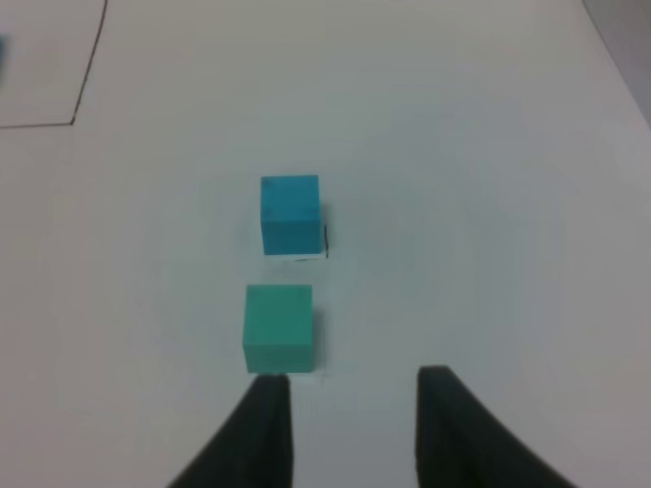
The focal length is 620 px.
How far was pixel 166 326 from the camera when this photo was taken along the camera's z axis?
0.404 m

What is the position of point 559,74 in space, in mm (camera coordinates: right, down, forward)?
(215, -158, 579)

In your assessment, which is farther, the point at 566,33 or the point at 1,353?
the point at 566,33

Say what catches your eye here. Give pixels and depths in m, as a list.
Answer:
- sky-blue cube (290, 212): 0.412 m
- teal-green cube (277, 325): 0.363 m

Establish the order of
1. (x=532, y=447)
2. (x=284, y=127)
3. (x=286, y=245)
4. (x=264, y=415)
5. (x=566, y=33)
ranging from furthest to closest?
(x=566, y=33) > (x=284, y=127) > (x=286, y=245) > (x=532, y=447) > (x=264, y=415)

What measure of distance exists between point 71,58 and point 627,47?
515 millimetres

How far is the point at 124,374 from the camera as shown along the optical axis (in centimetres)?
38.3

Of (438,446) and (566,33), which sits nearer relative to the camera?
(438,446)

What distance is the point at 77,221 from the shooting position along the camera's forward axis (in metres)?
0.456

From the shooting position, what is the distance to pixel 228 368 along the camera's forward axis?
1.270 feet

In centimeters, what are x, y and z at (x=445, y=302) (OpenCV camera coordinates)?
(8.0, 3.9, 42.1)

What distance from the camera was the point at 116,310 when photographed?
0.410m

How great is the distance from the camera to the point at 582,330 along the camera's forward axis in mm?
411

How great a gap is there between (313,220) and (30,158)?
246 millimetres

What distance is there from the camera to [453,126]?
532 mm

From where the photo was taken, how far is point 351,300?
0.420m

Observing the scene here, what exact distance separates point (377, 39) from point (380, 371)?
357 mm

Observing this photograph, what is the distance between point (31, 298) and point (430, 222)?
0.929ft
